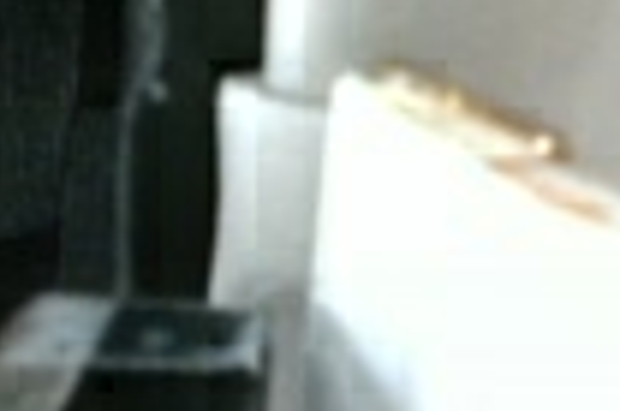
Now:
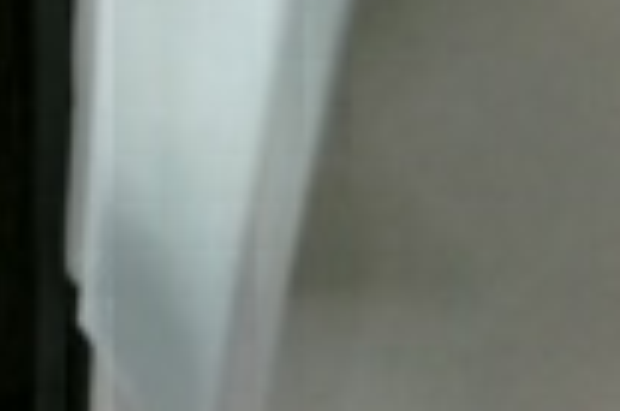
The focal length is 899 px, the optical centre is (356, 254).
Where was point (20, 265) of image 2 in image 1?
out of view
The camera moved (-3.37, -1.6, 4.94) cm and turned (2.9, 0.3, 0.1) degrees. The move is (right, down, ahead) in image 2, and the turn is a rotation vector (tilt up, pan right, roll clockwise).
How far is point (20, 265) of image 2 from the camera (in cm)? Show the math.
Match in image 1: out of view, so can't triangulate
Estimated depth ≈ 15.3 cm
